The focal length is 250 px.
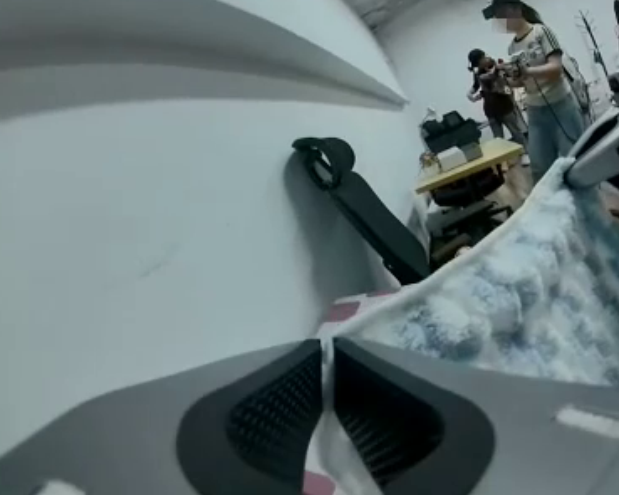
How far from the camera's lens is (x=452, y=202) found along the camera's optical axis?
168.6cm

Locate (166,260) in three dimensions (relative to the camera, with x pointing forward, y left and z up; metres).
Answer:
(0.374, 0.224, -0.025)

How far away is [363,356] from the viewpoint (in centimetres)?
9.5

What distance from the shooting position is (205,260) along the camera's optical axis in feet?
1.413

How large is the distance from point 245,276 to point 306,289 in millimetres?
182

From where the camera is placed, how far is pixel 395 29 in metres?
3.376

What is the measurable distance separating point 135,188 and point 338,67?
1.152 metres

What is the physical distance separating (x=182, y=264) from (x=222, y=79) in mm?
493

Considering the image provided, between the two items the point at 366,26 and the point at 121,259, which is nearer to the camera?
the point at 121,259

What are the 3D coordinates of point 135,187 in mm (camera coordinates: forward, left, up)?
(352, 279, 90)

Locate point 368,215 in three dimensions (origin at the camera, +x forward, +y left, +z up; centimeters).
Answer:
(62.4, -14.8, 8.0)

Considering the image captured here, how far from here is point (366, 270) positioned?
923mm

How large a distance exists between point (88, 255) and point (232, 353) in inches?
10.68

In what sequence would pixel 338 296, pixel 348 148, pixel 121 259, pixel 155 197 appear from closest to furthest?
pixel 121 259 → pixel 155 197 → pixel 338 296 → pixel 348 148

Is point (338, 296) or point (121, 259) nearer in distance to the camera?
point (121, 259)

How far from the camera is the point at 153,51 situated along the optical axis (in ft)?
1.313

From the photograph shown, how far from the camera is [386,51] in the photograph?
11.802 ft

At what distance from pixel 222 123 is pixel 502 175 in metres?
1.947

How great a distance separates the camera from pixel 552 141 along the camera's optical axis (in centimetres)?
117.3

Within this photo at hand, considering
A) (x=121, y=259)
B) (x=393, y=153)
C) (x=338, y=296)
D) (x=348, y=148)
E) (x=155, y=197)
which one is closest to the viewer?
(x=121, y=259)

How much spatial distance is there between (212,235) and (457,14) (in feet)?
17.318

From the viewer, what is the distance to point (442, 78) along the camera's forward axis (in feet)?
11.011

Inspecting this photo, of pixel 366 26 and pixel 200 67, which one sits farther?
pixel 366 26
